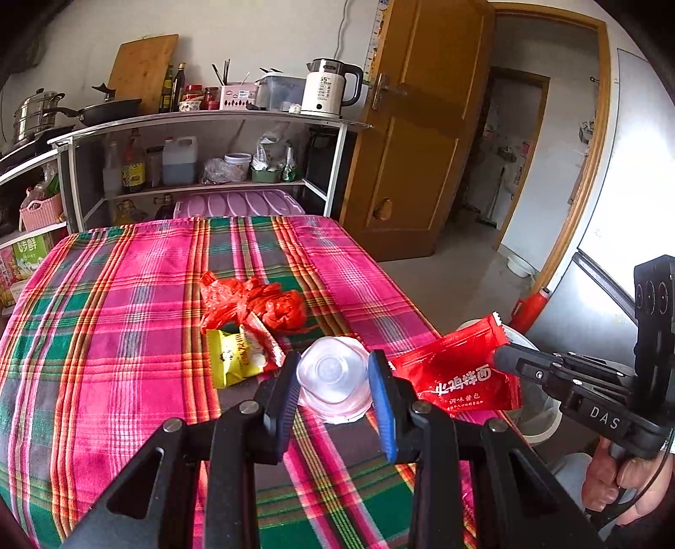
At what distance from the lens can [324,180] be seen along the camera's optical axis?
44.99 inches

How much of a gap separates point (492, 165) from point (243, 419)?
12.525 feet

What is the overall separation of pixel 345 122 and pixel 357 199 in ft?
1.302

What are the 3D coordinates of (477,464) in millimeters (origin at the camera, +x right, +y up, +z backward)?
(46, -55, -59)

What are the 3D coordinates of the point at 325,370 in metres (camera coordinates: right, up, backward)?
(-0.004, -0.036, -0.113)

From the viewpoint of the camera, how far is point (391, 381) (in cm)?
9.3

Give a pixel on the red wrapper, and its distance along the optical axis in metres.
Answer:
[457,375], 0.173 metres

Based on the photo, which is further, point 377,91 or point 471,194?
point 471,194

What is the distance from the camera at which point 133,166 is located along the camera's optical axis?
2.448ft

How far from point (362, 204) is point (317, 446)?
1.151 metres

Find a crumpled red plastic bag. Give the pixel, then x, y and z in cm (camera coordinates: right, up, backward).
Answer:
(252, 302), at (-7.1, -1.1, -21.9)

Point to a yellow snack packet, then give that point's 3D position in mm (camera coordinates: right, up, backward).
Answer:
(238, 357), at (-77, -54, -194)

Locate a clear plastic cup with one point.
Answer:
[333, 382]

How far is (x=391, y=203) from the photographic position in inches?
49.57

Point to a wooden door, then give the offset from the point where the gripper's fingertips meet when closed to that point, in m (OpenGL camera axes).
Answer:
[426, 139], offset (0.471, 0.796, -0.968)

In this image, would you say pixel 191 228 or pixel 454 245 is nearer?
pixel 191 228

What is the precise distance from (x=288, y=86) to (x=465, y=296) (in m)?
1.423

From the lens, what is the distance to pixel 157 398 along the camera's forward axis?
0.162 m

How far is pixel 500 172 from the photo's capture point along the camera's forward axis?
2860mm

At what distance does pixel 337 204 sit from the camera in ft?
3.902

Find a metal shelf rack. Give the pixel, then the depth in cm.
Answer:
[202,168], 96.8 cm

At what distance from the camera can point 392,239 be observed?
55.87 inches
